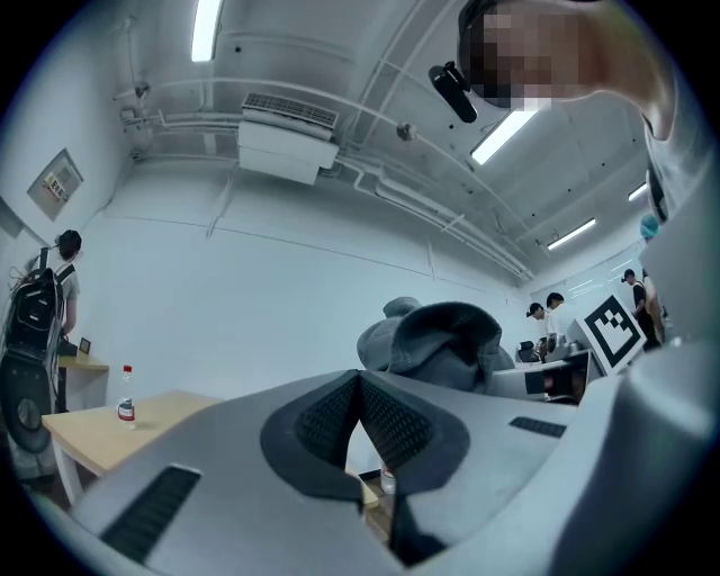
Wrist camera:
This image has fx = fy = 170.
[request] Based on this photo, what's the distance between the spot at 331,187 and the spot at 422,144 (centimeters)? Reply in plain English.
[reply] The vector from the spot at 331,187 to the spot at 422,144 has a length of 147 centimetres.
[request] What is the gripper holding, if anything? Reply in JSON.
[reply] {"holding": null}
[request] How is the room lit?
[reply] The room is brightly lit by long white ceiling lights.
[request] Please report the distance between the lens and the spot @ 438,342. (Unit: centimeters) Reply in plain English.
[reply] From the look of it, the spot @ 438,342 is 12 centimetres from the camera.
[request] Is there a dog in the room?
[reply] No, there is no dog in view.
[request] From where this photo was taken, how far away is the spot at 399,205 (centimeters)? Reply in plain English.
[reply] The distance from the camera to the spot at 399,205 is 194 centimetres.
